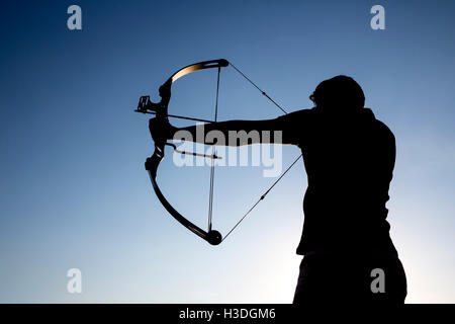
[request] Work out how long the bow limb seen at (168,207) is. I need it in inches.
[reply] It's about 15.7 inches long.
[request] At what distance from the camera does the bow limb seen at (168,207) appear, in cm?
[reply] Maybe 171.0 centimeters.
